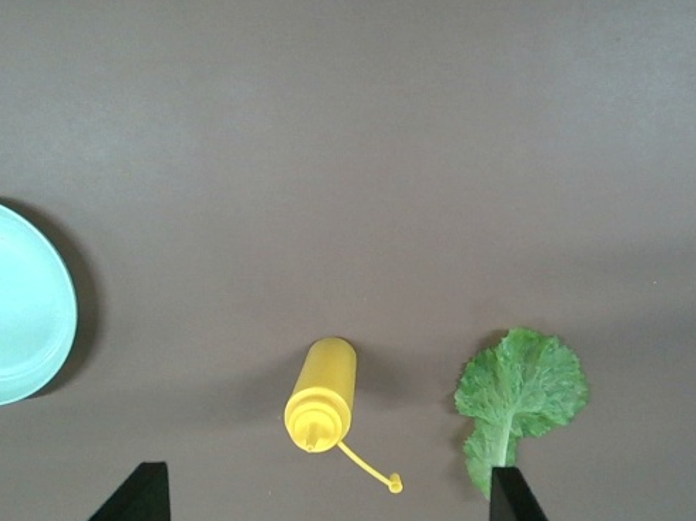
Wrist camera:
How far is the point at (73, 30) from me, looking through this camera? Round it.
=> Around 49 cm.
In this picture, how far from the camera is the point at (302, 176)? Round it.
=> Around 50 cm.
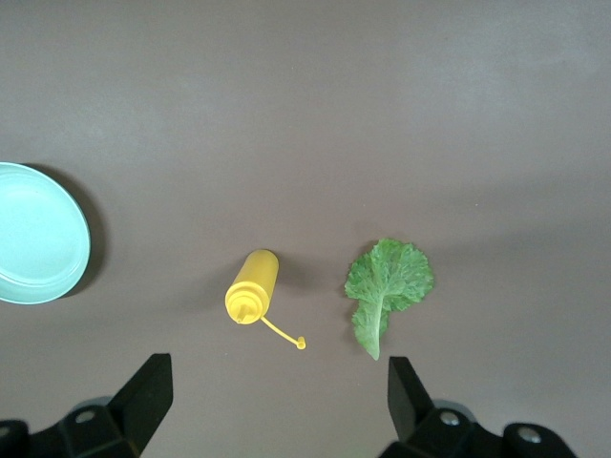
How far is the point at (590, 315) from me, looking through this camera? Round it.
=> Around 55 cm.
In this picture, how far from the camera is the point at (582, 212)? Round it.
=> Around 51 cm.
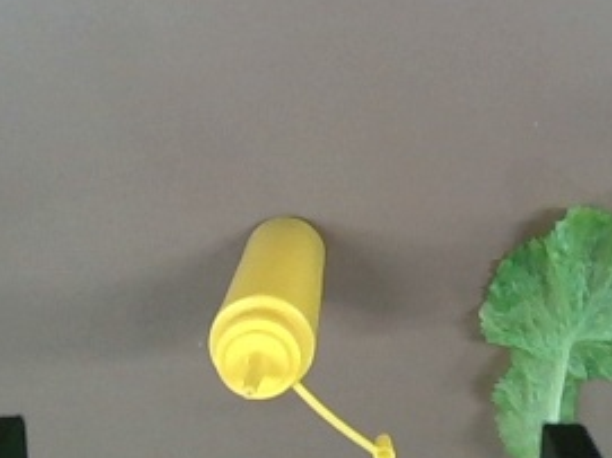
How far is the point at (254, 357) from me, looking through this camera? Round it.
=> Around 39 cm.
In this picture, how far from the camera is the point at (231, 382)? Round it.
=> Around 39 cm.
